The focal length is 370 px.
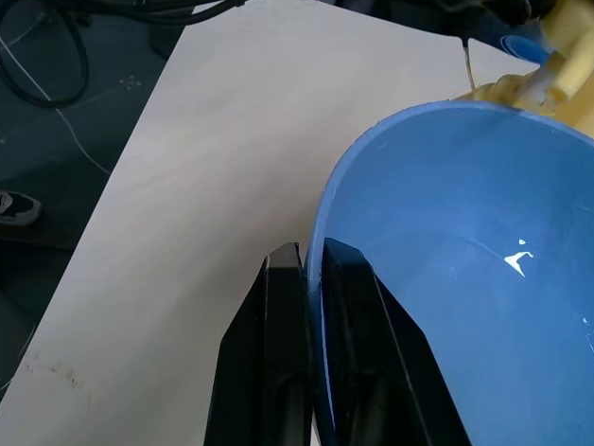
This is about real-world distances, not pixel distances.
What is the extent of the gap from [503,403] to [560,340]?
0.04m

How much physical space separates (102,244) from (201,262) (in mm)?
72

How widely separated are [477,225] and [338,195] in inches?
3.27

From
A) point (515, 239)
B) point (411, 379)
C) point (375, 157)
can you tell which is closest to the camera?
point (411, 379)

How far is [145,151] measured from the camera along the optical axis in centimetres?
32.4

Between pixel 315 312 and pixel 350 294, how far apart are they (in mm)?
11

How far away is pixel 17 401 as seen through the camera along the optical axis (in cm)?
21.0

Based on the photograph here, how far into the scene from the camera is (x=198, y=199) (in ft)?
1.01

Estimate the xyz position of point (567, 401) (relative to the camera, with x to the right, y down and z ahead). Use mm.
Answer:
(101, 67, 140)

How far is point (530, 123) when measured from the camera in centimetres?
12.5

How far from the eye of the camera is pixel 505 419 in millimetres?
133

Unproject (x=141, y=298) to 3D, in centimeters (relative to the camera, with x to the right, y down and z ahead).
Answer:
(-10.8, 5.2, 25.6)

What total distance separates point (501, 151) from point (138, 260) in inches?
9.43

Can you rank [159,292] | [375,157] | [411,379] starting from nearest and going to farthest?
[411,379] < [375,157] < [159,292]

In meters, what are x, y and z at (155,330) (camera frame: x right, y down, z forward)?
(-0.094, 0.072, 0.247)

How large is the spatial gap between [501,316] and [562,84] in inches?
3.49

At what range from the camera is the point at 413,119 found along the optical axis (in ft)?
0.35

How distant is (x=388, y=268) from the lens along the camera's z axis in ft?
0.47

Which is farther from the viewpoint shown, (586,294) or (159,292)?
(159,292)

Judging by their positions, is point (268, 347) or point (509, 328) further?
point (509, 328)

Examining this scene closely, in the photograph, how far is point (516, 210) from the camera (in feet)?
0.48

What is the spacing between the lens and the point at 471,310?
147mm

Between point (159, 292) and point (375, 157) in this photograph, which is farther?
point (159, 292)
